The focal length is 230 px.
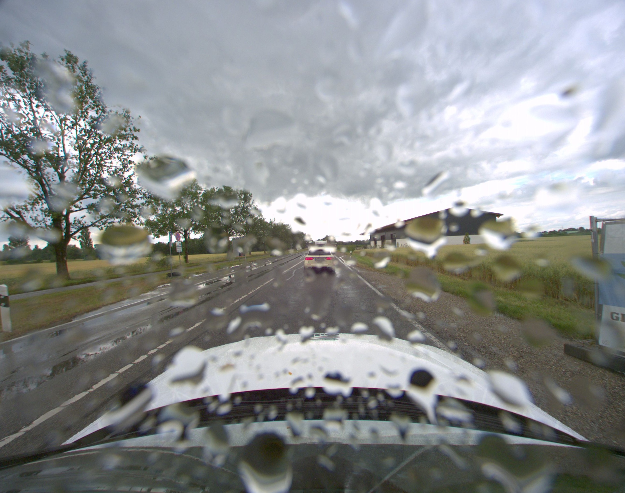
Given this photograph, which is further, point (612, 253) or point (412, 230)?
point (412, 230)

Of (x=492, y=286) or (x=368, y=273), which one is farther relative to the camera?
(x=368, y=273)

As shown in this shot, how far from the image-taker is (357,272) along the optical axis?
13.0m

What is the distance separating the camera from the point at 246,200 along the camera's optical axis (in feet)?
140

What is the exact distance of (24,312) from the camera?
7.28 meters

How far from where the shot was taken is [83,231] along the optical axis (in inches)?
638

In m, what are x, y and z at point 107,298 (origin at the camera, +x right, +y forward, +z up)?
(-8.10, 9.04, -2.02)

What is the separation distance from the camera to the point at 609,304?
123 inches

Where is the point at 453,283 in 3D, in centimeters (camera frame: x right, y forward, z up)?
(495, 849, -136)

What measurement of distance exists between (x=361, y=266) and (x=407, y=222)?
50.5 m

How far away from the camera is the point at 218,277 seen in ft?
45.1

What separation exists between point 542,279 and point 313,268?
9310 millimetres

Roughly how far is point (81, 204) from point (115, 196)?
2253 millimetres

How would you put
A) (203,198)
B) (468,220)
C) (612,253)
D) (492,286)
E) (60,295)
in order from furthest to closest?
1. (468,220)
2. (203,198)
3. (60,295)
4. (492,286)
5. (612,253)

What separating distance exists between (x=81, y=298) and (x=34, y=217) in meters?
13.3

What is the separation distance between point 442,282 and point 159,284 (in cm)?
1347

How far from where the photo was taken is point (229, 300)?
6837 millimetres

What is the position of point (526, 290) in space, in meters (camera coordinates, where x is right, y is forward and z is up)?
(7.10, 7.92, -1.51)

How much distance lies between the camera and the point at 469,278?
11.0m

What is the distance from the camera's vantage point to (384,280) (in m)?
10.3

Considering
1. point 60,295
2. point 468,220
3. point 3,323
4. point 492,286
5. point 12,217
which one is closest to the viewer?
point 3,323

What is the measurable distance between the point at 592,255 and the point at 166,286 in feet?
45.3

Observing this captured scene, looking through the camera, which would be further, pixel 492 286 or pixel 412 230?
pixel 412 230
